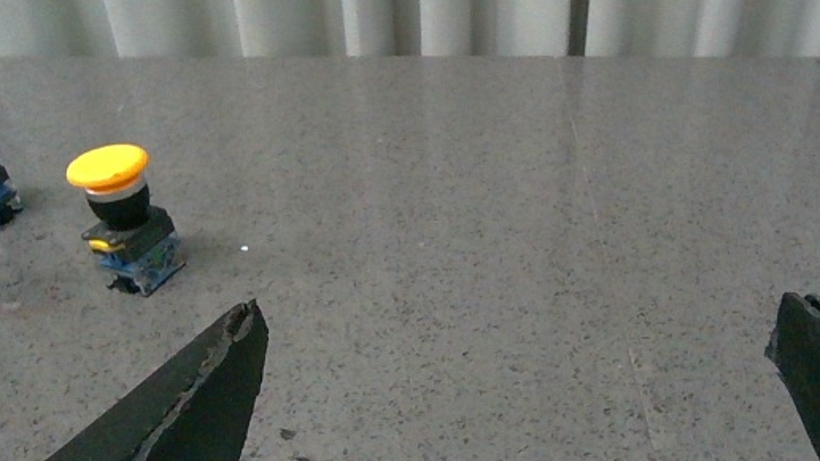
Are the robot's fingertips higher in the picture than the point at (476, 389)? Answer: yes
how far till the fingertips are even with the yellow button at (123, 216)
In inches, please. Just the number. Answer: 7.7
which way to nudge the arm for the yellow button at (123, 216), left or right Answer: left
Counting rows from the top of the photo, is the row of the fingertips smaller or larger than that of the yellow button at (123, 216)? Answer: larger
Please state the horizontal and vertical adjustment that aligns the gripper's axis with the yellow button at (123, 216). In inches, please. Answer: left by 7.0, then down by 4.4
